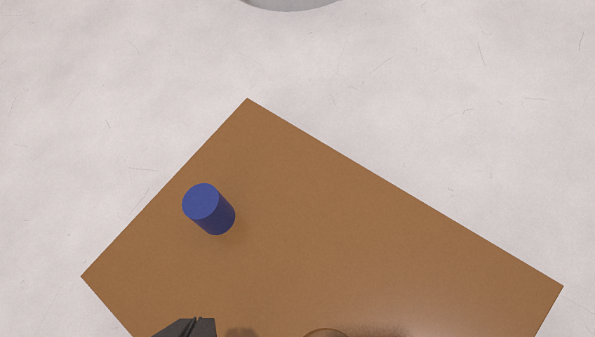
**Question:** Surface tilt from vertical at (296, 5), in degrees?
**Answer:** 9°

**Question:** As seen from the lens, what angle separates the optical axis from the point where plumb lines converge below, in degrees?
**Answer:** 30°

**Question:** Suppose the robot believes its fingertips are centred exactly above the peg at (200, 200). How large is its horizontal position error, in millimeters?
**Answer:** 68 mm

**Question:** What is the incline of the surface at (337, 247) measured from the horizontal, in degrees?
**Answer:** 0°

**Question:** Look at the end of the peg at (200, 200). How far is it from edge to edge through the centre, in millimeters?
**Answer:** 20 mm

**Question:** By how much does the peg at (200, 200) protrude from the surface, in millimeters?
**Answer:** 25 mm

